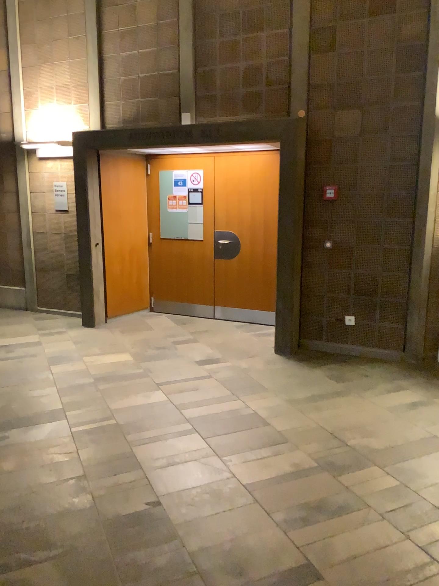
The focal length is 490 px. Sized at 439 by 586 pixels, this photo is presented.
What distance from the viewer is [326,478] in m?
2.67

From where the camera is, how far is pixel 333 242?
15.7 feet

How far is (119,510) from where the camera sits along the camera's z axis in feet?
7.80

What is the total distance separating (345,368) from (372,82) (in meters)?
2.61

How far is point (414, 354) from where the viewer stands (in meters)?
4.63

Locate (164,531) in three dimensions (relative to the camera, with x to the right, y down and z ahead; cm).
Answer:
(-25, 112, 223)

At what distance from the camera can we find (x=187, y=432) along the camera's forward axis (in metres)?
3.18

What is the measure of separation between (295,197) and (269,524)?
3198 mm

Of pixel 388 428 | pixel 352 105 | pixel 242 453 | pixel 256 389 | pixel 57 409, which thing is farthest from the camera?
pixel 352 105

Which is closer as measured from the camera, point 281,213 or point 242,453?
point 242,453

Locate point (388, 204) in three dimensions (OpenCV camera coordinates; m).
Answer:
(1.58, -0.77, 4.52)

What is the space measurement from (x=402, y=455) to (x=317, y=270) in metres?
2.29

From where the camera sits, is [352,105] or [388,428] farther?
[352,105]

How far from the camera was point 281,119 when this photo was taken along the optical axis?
4.73 metres

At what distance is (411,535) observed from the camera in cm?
223

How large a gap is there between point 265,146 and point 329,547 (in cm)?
357

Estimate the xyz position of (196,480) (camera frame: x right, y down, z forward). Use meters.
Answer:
(-0.12, 1.05, 2.63)

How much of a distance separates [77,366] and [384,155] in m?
3.39

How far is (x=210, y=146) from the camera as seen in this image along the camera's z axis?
475cm

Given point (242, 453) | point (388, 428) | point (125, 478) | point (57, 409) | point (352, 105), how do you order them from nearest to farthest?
point (125, 478) → point (242, 453) → point (388, 428) → point (57, 409) → point (352, 105)

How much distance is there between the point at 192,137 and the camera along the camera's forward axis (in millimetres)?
4832

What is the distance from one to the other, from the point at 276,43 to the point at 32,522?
4453mm

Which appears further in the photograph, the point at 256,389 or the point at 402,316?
the point at 402,316
